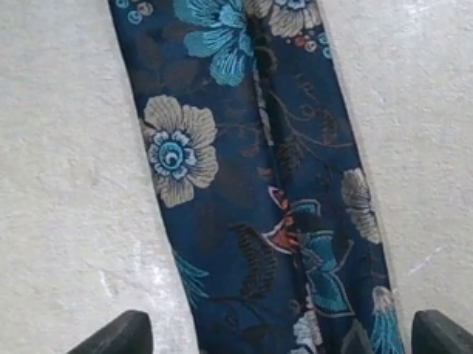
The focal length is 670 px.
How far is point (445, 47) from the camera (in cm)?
16.0
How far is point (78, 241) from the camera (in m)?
0.179
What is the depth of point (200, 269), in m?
0.166
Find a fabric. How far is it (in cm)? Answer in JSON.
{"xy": [258, 180], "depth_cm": 16.0}
